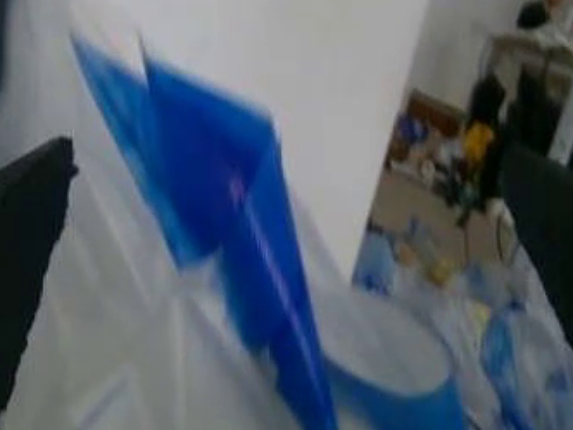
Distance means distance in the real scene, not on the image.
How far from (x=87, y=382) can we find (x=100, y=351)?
1.8 centimetres

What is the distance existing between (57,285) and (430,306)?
2.748ft

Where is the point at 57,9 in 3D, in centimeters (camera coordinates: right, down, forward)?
(-12.1, -8.1, 28.1)

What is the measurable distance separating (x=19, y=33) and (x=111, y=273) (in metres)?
0.12

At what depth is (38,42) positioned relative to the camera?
0.27 metres

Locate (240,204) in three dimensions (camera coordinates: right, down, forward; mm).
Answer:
(-13, -2, 157)

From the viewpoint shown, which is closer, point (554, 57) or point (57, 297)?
point (57, 297)

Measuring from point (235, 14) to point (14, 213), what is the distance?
0.31 metres

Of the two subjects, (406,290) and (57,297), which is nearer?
(57,297)

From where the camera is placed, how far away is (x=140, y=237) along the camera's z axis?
33.2 cm

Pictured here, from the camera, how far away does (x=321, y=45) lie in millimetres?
489

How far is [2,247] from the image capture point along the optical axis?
0.305 ft

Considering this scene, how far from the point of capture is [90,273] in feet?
1.05

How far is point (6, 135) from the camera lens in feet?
0.86

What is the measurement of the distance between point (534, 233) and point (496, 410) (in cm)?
82.1

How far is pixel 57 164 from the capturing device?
115 mm

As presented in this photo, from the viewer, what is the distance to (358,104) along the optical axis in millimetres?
574

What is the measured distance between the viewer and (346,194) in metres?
0.61

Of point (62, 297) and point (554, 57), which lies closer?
point (62, 297)

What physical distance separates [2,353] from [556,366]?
0.90m

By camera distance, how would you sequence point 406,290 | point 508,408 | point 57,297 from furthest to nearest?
point 406,290 > point 508,408 > point 57,297

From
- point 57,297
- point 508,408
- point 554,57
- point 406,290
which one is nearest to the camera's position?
point 57,297

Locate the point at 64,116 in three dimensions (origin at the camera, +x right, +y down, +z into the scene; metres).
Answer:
(-0.117, -0.039, 0.286)
